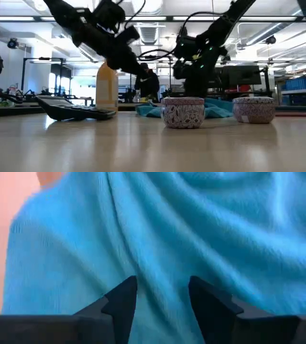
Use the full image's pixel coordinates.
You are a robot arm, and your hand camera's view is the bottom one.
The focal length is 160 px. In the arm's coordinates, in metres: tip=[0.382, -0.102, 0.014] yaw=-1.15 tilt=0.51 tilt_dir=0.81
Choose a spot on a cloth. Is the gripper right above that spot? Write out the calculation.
Cloth: at (162, 267)
Spot straight below the gripper: (167, 283)
Gap right in the picture ≈ -0.004 m
Gap up in the picture ≈ 0.011 m
Picture right, in the arm's axes = (cos(yaw), sin(yaw)) = (cos(-1.15), sin(-1.15)) = (0.408, -0.913)
Picture up, in the arm's axes = (-sin(yaw), cos(yaw)) = (0.913, 0.408)
Move = gap right * picture right + gap up * picture up = -0.004 * (0.408, -0.913) + 0.011 * (0.913, 0.408) = (0.008, 0.008) m
Target = tip + move = (0.382, -0.102) + (0.008, 0.008) = (0.390, -0.094) m
Length of the move = sqrt(0.008^2 + 0.008^2) = 0.011 m
Lined up (within 0.02 m)? 0.011 < 0.02, so yes
